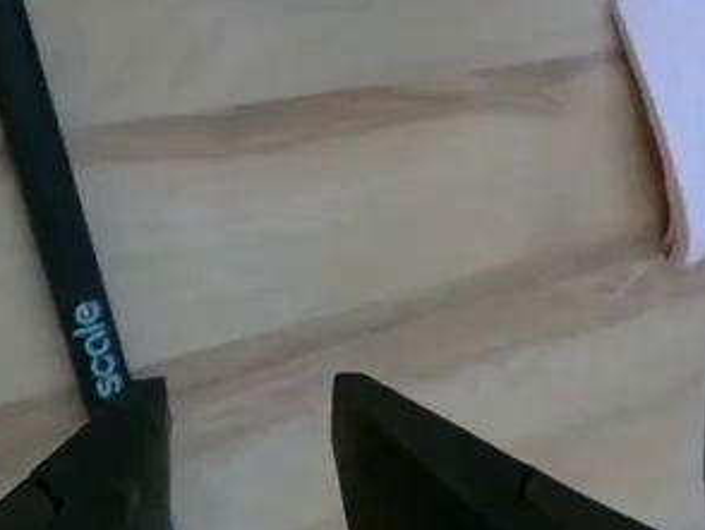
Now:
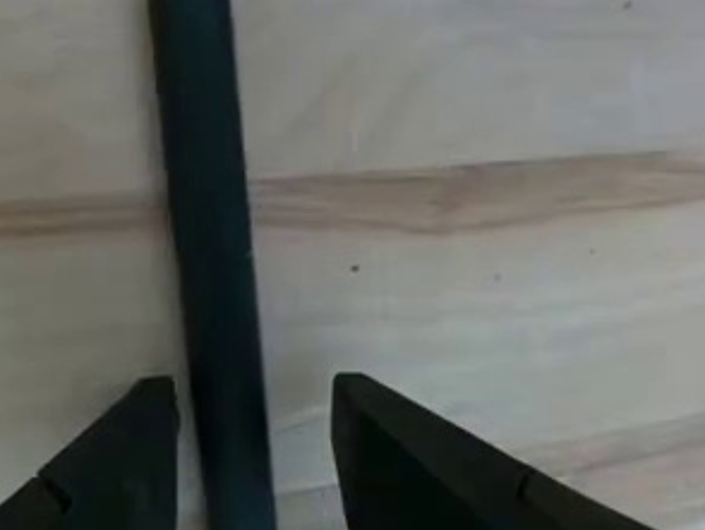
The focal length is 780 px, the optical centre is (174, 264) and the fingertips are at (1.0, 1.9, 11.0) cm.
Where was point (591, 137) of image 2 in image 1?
[330, 79]
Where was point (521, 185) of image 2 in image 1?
[283, 117]
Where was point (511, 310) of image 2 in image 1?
[294, 211]
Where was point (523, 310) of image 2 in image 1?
[303, 211]
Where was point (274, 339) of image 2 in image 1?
[118, 245]
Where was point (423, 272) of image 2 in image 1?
[222, 188]
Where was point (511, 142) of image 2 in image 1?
[268, 86]
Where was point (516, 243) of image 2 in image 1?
[288, 161]
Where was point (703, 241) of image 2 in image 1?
[426, 148]
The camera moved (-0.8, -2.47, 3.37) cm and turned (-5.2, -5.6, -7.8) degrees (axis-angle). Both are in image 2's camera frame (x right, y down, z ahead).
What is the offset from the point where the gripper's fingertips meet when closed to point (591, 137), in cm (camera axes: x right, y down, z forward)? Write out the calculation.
Match in image 1: (330, 79)
Lens distortion: small
Corrected for the turn = (330, 79) rotated by (5.2, 5.6, 7.8) degrees = (446, 26)
Shift in x = 446 - 591 = -145 px
Pixels from centre = 446 - 174 = 272 px
Depth = (focal length × move right - pixels from centre × move ahead) / shift = (780 × (-0.8) - 272 × 3.37) / (-145) = (-624 - 916.64) / (-145) = -1540.64 / (-145) = 10.6 cm
Right of the camera = (x - centre x) × depth / focal length = (591 - 174) × 10.6 / 780 = 5.7 cm
Down from the camera = (y - centre y) × depth / focal length = (137 - 264) × 10.6 / 780 = -1.7 cm
Offset = (right, down, depth) - fingertips = (5.7, -1.7, 10.6) - (1.0, 1.9, 11.0) = (4.7, -3.6, -0.4) cm
Between the fingers? no
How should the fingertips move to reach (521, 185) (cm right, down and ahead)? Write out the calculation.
Match in image 1: (283, 117)
Lens distortion: small
Corrected for the turn = (283, 117) rotated by (5.2, 5.6, 7.8) degrees = (390, 61)
Shift in x = 390 - 521 = -131 px
Pixels from centre = 390 - 174 = 216 px
Depth = (focal length × move right - pixels from centre × move ahead) / shift = (780 × (-0.8) - 216 × 3.37) / (-131) = (-624 - 727.92) / (-131) = -1351.92 / (-131) = 10.3 cm
Right of the camera = (x - centre x) × depth / focal length = (521 - 174) × 10.3 / 780 = 4.6 cm
Down from the camera = (y - centre y) × depth / focal length = (185 - 264) × 10.3 / 780 = -1.0 cm
Offset = (right, down, depth) - fingertips = (4.6, -1.0, 10.3) - (1.0, 1.9, 11.0) = (3.6, -2.9, -0.7) cm
Between the fingers? no
